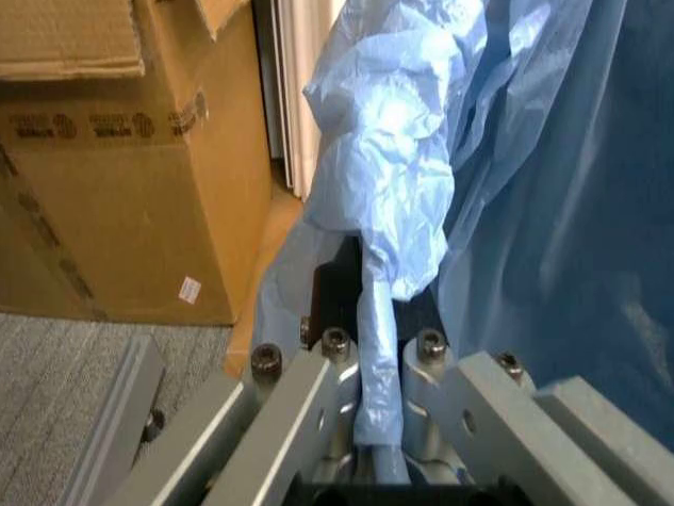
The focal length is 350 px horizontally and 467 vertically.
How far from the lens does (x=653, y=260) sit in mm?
189

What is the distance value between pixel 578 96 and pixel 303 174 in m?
0.681

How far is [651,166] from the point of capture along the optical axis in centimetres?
17.6

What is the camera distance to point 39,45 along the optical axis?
37.1 centimetres

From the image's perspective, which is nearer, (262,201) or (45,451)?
(45,451)

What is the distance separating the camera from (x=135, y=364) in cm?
51.1

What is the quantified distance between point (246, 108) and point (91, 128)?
10.92 inches

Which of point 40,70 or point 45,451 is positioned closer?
point 40,70

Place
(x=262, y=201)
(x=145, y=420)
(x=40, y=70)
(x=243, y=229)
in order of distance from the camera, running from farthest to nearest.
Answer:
(x=262, y=201), (x=243, y=229), (x=145, y=420), (x=40, y=70)

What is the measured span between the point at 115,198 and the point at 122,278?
137 mm

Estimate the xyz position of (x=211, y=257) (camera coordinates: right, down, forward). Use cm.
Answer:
(-20.5, 0.5, 56.4)

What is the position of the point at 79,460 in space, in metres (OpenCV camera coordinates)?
(-0.337, 0.203, 0.446)

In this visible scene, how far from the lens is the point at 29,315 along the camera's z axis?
681 mm

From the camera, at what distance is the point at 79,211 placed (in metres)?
0.524

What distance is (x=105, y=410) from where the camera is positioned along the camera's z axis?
476 millimetres

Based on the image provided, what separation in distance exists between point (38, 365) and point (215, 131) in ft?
1.534

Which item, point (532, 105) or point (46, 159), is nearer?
point (532, 105)

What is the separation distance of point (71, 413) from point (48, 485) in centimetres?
8.6

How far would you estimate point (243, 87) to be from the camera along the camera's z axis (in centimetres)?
64.6

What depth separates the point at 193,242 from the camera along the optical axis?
1.802 ft

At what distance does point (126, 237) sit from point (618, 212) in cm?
60.8

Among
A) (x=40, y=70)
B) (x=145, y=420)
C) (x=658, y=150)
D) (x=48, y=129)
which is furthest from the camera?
(x=145, y=420)

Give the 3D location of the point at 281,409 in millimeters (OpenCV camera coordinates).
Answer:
(-12, 25, 72)
